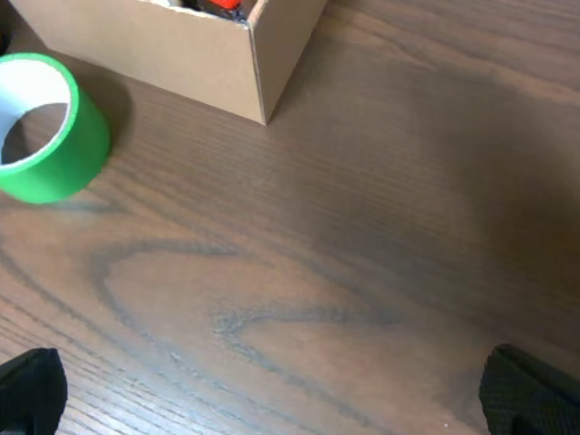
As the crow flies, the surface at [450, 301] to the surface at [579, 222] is 4.0 inches.
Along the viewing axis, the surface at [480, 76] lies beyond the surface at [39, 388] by 9.4 inches.
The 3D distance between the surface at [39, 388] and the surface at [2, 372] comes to 0.4 inches.
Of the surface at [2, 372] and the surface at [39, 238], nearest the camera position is the surface at [2, 372].
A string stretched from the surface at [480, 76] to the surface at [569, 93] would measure 2.5 inches.
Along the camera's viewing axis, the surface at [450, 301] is 10.8 inches out.
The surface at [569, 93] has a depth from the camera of 12.5 inches.
